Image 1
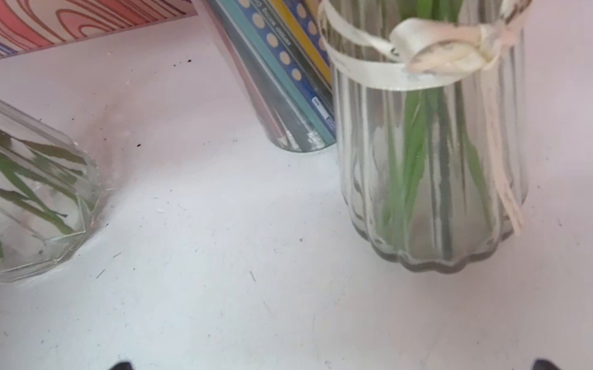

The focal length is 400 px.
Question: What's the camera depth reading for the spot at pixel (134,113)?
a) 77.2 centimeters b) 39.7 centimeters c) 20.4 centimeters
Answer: b

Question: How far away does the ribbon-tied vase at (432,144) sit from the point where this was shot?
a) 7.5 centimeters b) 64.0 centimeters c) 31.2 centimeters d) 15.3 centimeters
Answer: d

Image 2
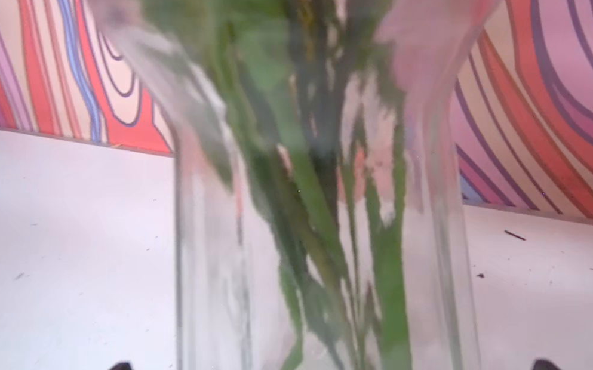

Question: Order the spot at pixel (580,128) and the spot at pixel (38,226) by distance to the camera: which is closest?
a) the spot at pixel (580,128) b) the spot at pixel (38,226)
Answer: a

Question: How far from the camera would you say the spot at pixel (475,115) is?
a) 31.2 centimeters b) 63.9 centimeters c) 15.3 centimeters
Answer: a

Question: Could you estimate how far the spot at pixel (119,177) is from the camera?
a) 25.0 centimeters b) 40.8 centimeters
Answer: b

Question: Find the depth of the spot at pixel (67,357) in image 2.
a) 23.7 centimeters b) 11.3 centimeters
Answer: a

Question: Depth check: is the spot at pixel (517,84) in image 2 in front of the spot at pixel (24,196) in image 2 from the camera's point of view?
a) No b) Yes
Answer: b

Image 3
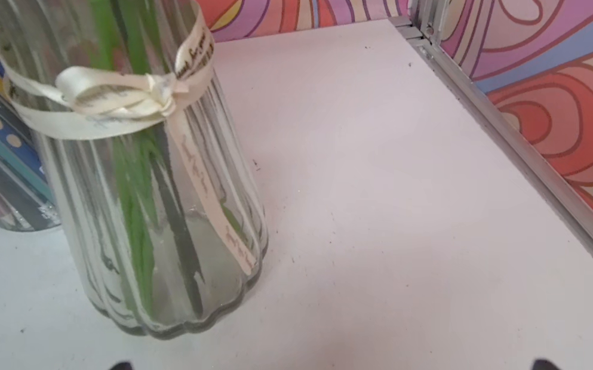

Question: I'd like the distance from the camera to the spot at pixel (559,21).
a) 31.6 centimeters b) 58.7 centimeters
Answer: a

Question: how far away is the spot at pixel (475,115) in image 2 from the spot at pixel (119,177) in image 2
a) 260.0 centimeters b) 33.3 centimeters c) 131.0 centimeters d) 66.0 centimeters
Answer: b

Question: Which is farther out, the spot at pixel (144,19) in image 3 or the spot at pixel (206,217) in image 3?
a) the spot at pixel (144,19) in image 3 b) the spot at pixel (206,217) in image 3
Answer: b

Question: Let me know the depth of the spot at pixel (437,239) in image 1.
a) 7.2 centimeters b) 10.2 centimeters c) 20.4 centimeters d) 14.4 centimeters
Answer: c

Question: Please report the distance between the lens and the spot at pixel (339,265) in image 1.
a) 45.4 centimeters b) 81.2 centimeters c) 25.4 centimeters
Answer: c

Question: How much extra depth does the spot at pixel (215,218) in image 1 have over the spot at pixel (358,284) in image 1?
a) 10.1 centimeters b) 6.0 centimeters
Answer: b

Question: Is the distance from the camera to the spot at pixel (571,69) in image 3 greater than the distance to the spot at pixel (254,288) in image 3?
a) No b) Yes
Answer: b

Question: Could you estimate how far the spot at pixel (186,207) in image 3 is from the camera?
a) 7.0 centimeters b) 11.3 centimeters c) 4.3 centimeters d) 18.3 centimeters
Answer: d

